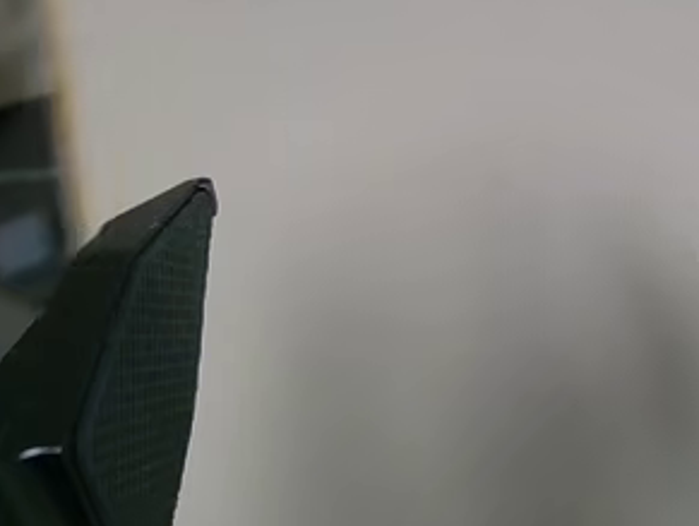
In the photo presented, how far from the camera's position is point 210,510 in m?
0.205

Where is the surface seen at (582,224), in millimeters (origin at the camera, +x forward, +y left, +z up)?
(236, -59, 10)

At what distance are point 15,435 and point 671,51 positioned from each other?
23.5cm

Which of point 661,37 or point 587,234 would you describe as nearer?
point 587,234

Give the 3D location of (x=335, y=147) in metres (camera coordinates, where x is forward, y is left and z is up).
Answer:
(0.265, 0.004, 0.033)

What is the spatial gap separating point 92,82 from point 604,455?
0.633 feet

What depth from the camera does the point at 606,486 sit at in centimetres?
19.5

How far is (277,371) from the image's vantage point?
223 millimetres

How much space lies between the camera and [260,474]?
0.208 metres

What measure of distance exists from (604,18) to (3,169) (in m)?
1.267

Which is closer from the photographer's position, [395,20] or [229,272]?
[229,272]

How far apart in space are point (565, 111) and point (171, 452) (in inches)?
7.22

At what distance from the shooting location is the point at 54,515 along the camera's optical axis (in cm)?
8.8

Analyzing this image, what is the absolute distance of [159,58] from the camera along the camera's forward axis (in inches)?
11.87

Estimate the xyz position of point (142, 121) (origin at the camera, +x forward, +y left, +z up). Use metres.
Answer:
(0.284, 0.062, 0.043)

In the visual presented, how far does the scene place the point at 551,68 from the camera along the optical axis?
0.273 m

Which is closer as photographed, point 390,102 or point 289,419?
point 289,419

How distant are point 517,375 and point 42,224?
3.960 ft

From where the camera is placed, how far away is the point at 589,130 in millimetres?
255

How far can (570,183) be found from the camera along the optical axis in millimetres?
245

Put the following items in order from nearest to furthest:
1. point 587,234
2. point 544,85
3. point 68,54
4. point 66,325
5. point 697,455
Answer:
point 66,325, point 697,455, point 587,234, point 544,85, point 68,54

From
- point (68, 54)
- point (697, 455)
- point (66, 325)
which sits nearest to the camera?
point (66, 325)

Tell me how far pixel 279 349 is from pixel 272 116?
81 millimetres
